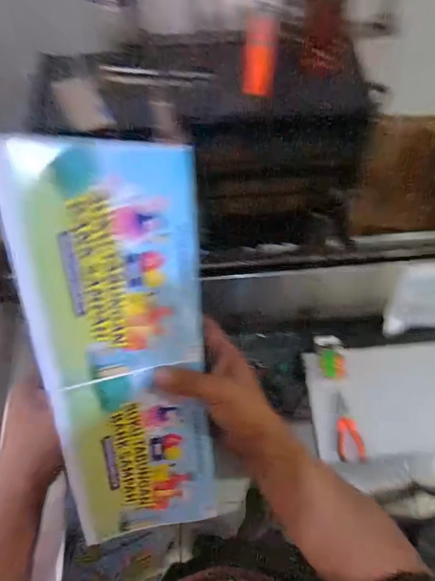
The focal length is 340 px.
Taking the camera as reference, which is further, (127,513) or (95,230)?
(127,513)

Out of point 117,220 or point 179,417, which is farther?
point 179,417

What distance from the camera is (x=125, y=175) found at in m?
0.240

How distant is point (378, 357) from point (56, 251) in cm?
141.2

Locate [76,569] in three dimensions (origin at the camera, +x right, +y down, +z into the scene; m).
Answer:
(-0.136, 0.267, 0.283)

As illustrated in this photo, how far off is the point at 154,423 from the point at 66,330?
105mm

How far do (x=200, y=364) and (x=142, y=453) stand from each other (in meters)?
0.093

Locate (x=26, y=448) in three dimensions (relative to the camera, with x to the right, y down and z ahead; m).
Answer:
(-0.182, 0.152, 0.311)

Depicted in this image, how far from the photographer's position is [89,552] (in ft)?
0.966

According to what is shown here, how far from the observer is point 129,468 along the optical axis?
0.272 m

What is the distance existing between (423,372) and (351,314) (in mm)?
707

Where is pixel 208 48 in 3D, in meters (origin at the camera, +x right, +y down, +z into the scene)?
(-0.010, -0.345, 0.601)

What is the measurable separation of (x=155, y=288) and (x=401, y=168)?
0.792m

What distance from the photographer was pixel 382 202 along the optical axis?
803mm

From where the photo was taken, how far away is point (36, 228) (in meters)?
0.232

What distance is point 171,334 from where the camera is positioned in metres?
0.275

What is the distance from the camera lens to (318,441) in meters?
0.675

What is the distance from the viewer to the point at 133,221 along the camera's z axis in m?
0.249

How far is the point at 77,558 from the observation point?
289 mm

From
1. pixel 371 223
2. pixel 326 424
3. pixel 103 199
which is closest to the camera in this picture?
pixel 103 199

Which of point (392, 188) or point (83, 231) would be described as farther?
point (392, 188)

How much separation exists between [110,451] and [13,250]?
0.162 meters

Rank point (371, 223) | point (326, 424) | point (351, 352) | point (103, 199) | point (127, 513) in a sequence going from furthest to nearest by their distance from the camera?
point (351, 352)
point (371, 223)
point (326, 424)
point (127, 513)
point (103, 199)
